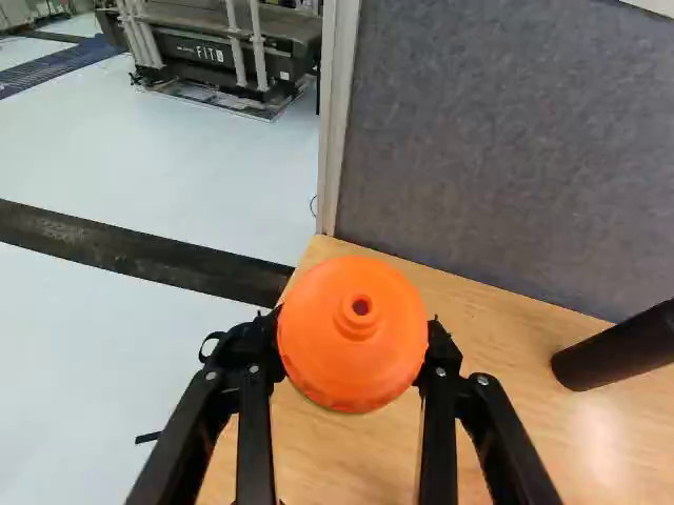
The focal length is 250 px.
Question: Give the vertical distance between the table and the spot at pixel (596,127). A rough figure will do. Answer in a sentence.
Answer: It's 34 cm up.

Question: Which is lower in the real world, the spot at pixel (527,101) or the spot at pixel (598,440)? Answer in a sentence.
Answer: The spot at pixel (598,440) is lower.

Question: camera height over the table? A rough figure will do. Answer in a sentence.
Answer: The camera is at 45 cm.

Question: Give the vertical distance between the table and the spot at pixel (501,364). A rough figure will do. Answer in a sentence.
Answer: It's 0 cm up.

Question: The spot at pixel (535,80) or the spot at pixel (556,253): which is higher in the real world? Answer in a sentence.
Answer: The spot at pixel (535,80) is higher.

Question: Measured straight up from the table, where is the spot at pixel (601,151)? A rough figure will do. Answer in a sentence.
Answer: It's 31 cm up.

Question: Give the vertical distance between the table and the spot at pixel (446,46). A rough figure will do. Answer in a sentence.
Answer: It's 38 cm up.

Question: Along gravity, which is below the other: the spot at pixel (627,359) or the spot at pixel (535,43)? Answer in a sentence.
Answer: It's the spot at pixel (627,359).

